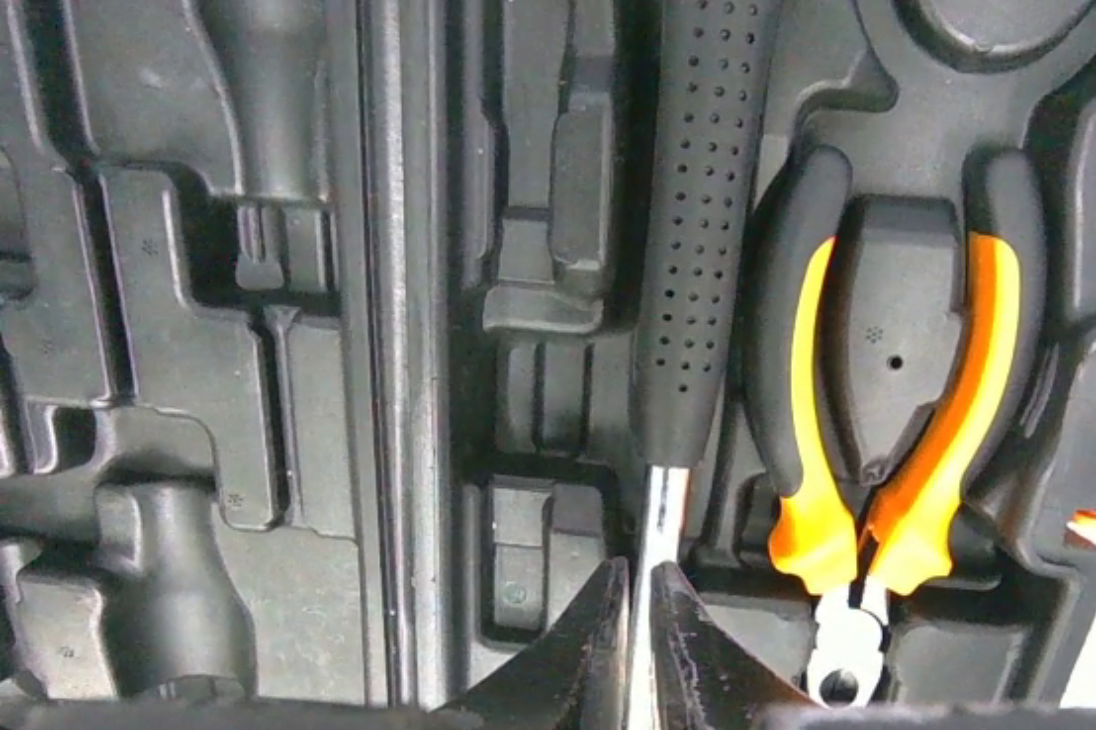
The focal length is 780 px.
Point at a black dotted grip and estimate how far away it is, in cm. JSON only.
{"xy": [719, 38], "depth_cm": 13.6}
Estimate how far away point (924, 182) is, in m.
0.15
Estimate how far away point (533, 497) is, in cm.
17.3
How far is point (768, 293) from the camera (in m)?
0.15
